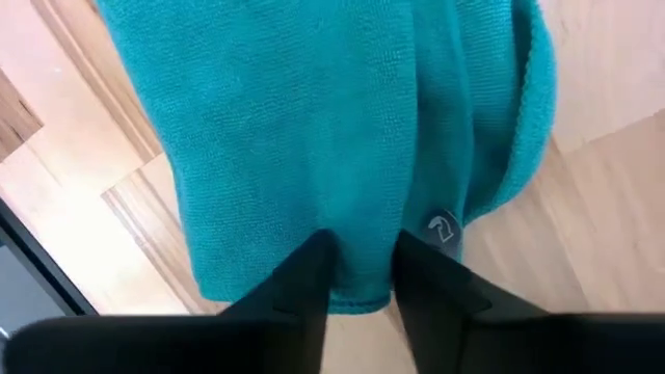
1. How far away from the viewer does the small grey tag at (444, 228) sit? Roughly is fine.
0.11 m
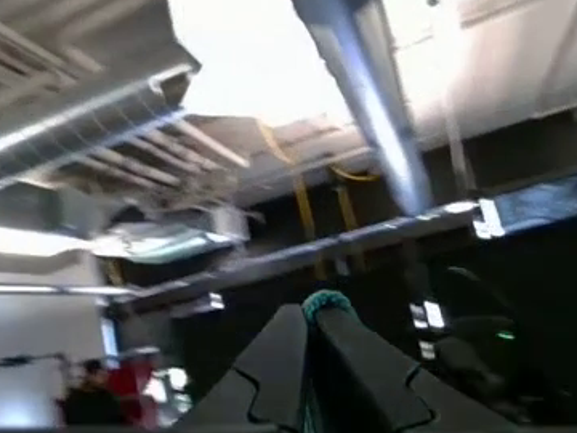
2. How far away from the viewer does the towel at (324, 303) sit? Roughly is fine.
0.11 m
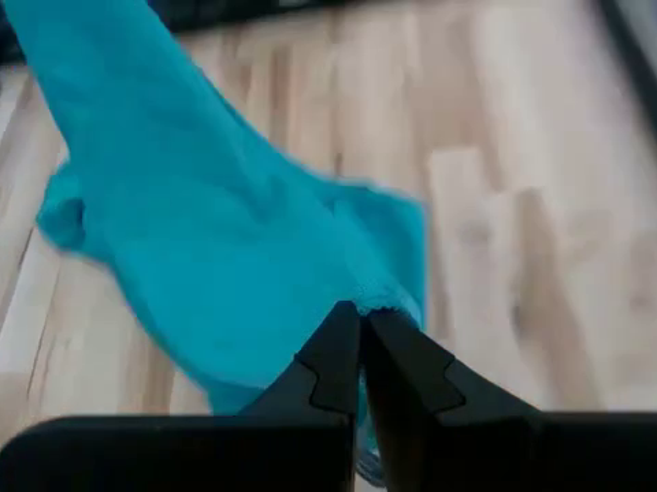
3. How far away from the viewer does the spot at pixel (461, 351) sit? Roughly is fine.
0.33 m
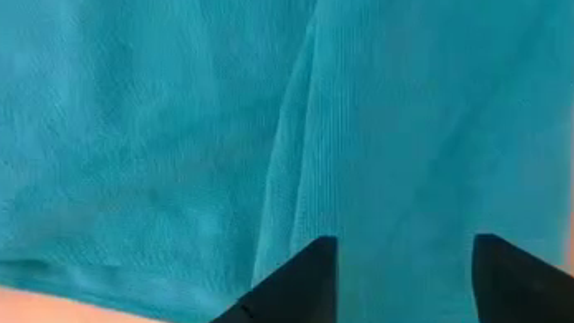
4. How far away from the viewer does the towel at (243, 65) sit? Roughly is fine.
0.16 m
